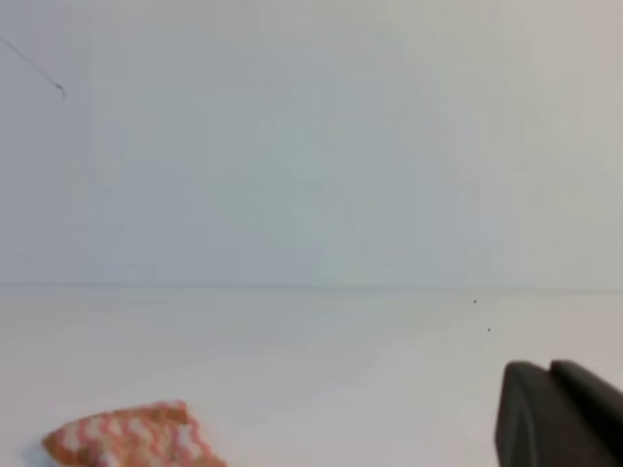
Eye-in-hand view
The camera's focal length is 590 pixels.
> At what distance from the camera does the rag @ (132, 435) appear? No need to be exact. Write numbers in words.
thirty-nine centimetres
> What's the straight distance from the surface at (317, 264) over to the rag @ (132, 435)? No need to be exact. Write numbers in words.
thirty-two centimetres
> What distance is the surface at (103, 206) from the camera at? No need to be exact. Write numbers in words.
sixty-two centimetres
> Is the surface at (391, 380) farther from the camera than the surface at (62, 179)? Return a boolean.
false
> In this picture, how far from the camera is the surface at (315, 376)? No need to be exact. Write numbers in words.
forty-eight centimetres
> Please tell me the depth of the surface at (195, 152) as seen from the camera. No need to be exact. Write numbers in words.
sixty-one centimetres
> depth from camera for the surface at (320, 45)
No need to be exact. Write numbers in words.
sixty centimetres
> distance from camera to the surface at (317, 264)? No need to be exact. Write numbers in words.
sixty-six centimetres
